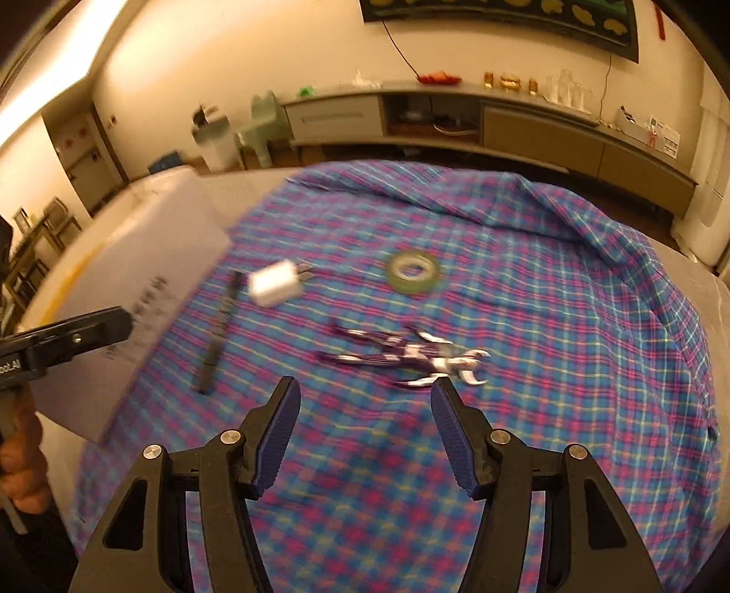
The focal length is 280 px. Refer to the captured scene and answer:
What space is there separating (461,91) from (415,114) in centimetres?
36.5

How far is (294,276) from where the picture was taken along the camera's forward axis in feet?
0.81

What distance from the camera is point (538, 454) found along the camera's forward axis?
6.6cm

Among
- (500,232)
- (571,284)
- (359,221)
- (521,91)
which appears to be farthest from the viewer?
(521,91)

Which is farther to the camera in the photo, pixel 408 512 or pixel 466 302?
pixel 466 302

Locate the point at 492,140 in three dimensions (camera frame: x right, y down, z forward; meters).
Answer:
(0.582, -0.773, 1.019)

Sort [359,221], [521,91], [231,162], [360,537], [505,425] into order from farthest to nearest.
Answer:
[231,162]
[521,91]
[359,221]
[505,425]
[360,537]

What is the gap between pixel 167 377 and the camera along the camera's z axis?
0.23 meters

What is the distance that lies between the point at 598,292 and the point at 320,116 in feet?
5.25

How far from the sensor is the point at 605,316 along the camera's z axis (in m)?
0.19

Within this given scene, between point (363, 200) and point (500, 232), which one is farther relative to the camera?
point (363, 200)

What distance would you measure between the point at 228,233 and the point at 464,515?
412mm

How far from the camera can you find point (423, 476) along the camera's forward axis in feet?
0.49

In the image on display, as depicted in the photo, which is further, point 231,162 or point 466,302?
point 231,162

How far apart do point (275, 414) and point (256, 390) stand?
132mm

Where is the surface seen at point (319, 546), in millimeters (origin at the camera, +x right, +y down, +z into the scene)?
(-28, 148, 128)

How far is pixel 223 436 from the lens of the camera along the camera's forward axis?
7.3 cm

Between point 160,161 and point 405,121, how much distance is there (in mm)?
2882

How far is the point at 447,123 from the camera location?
3.939ft

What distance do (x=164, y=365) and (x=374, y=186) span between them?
326 mm

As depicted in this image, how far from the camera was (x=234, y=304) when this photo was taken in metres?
0.27

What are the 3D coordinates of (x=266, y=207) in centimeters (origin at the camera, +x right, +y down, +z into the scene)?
(-14.3, -14.9, 37.4)

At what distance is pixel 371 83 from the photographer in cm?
122.4
